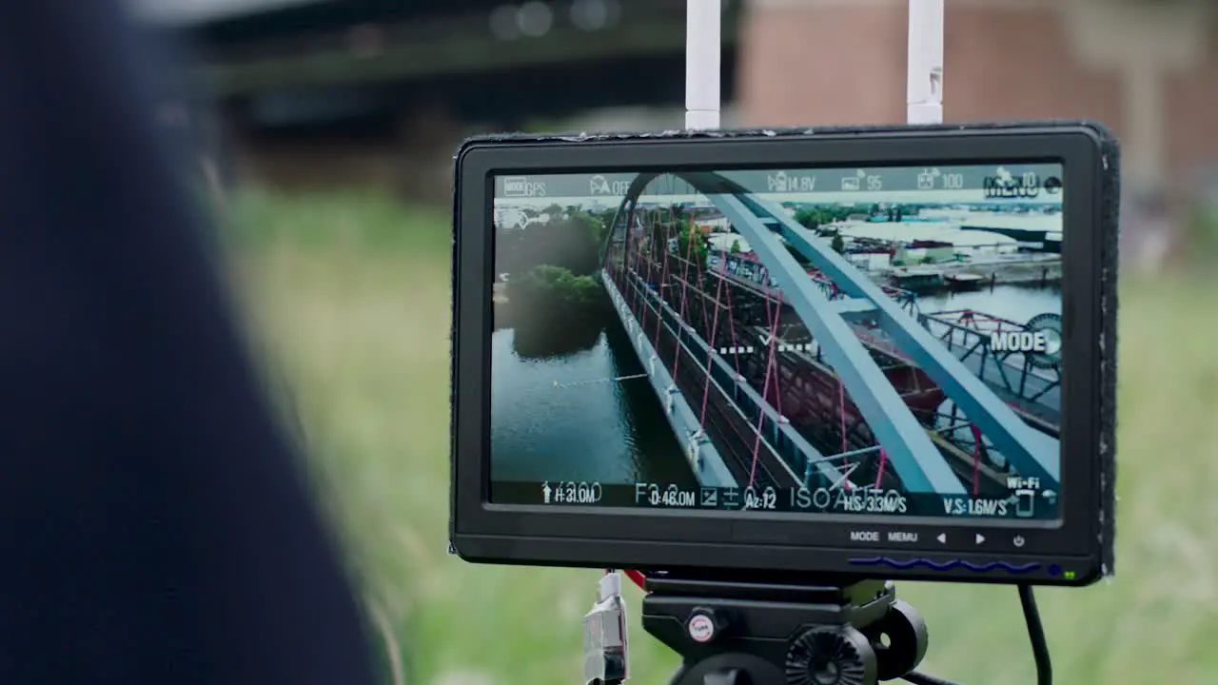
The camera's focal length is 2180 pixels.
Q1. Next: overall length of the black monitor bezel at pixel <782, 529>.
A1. 20.4 centimetres

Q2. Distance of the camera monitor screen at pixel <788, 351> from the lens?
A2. 68.6 centimetres

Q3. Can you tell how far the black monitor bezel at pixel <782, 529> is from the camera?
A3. 67.9 centimetres

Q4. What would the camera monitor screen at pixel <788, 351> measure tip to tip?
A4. 20.6 centimetres

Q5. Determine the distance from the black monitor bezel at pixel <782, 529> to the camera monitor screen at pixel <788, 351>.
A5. 5.6 centimetres

